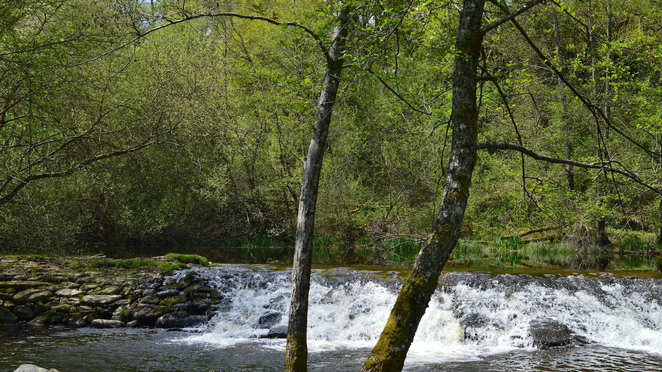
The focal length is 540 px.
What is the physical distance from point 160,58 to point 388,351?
14.4m

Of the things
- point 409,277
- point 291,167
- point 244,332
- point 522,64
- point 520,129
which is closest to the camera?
point 409,277

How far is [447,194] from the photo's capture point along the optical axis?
375 centimetres

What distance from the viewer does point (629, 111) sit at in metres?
15.4

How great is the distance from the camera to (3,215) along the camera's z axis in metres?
10.4

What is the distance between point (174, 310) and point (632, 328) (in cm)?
845

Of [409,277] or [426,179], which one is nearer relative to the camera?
[409,277]

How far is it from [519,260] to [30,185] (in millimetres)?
12465

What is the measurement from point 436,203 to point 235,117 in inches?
297

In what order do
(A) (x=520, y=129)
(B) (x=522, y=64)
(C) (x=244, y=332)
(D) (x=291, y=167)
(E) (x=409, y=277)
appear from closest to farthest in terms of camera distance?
(E) (x=409, y=277), (C) (x=244, y=332), (B) (x=522, y=64), (A) (x=520, y=129), (D) (x=291, y=167)

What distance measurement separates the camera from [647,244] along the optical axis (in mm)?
17359

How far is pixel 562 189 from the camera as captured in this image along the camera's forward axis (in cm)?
546

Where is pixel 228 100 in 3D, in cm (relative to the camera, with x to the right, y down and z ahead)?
(-367, -306, 1922)

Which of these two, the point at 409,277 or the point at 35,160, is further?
the point at 35,160

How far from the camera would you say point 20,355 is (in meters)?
7.82

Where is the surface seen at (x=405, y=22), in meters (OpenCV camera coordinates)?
(0.75, -1.66, 5.48)

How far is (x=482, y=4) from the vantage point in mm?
3803

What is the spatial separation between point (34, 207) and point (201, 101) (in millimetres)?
6021

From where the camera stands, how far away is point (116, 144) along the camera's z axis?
13.2 m

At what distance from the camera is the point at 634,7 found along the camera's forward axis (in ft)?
56.9

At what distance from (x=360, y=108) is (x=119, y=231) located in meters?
10.2

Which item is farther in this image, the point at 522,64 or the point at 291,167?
the point at 291,167

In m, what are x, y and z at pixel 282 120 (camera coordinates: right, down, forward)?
(-1.66, -2.24, 18.28)
